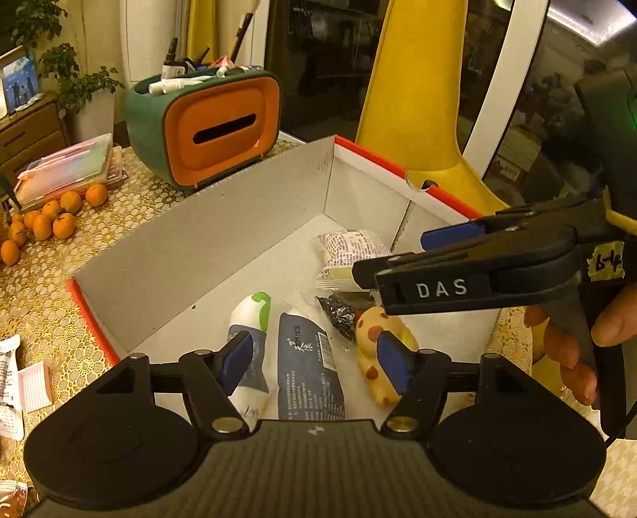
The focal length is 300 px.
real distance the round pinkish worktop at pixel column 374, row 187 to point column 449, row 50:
No round pinkish worktop in this image.
green cap pixel:
column 251, row 318
small black packet (x, y):
column 338, row 312
camera depth of the purple-printed snack bag:
26 cm.
